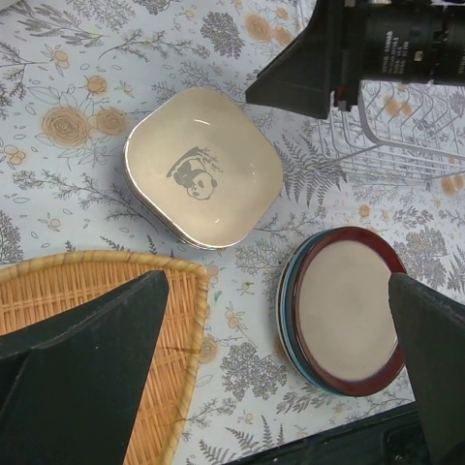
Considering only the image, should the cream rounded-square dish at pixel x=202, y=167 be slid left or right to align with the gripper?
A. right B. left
A
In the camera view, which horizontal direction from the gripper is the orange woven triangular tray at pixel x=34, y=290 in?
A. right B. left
B
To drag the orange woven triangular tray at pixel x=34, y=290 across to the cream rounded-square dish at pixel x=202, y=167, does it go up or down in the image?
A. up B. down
A
